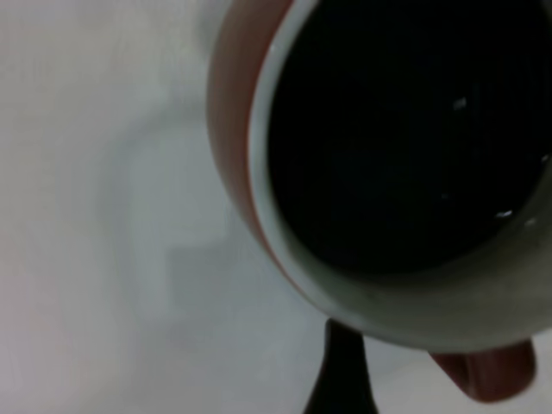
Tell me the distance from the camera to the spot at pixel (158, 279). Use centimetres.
20.1
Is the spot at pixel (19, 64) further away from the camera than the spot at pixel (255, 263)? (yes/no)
No.
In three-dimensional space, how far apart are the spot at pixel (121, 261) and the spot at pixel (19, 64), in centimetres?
7.6
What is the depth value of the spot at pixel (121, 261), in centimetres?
19.8
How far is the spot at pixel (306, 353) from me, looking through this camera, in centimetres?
21.8
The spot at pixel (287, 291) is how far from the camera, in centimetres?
20.9
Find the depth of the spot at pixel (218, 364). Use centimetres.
21.5
